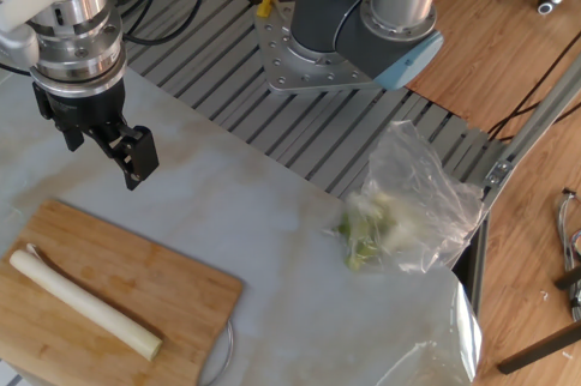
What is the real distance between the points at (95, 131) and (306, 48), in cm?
56.8
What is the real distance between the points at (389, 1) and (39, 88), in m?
0.511
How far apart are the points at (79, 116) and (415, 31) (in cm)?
55.3
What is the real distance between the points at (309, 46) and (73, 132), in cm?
52.7
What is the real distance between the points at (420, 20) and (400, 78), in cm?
9.5
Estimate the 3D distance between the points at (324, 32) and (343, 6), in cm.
5.5
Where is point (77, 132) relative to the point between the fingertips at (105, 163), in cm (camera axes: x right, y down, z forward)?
-3.2, -3.6, -0.3
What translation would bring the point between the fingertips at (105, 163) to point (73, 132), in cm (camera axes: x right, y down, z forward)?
-3.4, -3.5, -0.9
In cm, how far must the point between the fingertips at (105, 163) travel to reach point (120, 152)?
7.6
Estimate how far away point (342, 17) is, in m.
0.898
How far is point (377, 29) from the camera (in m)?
0.833
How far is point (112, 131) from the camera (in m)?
0.550
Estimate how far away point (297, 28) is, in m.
0.987
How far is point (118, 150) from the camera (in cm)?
57.7
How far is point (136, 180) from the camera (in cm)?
60.9
